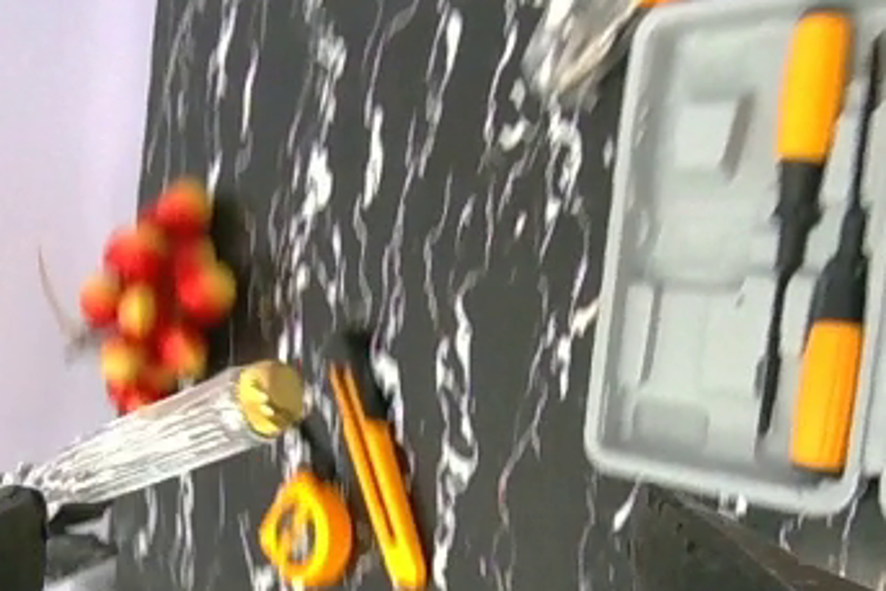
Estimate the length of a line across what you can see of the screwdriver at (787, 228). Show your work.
Real size ≈ 14.5 cm
Edges: (759, 387), (828, 9)
Size in pixels = √((828 - 759)² + (387 - 9)²) = 384 px
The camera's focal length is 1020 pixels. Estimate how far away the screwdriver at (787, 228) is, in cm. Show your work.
Distance from the camera = focal length · real size / size in pixels = 1020 · 14.5 / 384 = 38.5 cm
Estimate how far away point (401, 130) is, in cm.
58.6
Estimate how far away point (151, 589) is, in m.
0.78
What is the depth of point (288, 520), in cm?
61.7
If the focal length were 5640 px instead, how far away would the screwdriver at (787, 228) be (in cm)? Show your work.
Distance from the camera = focal length · real size / size in pixels = 5640 · 14.5 / 384 = 213.0 cm
